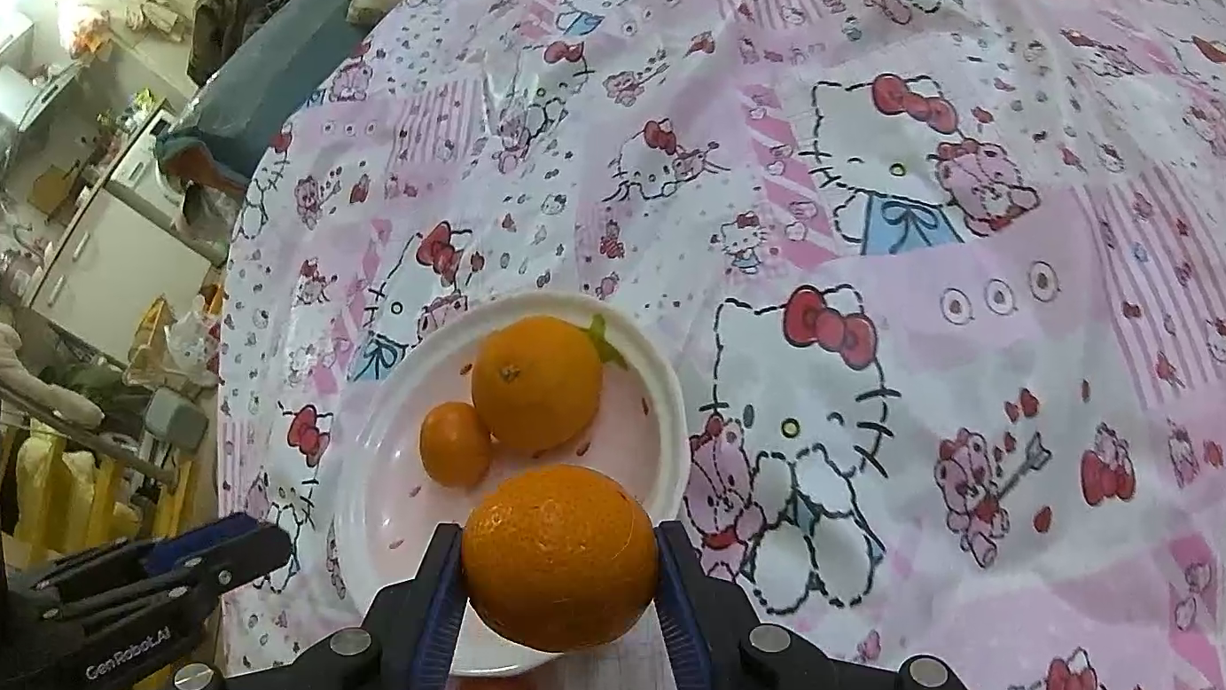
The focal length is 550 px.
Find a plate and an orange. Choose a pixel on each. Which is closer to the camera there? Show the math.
Plate: pixel (637, 443), depth ≈ 24.6 cm
Orange: pixel (559, 547), depth ≈ 10.0 cm
Depths: 10.0 < 24.6
Answer: orange
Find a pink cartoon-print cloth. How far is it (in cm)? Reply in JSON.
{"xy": [928, 163], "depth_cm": 20.9}
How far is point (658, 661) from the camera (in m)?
0.194
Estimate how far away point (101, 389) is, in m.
1.626
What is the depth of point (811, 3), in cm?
28.7
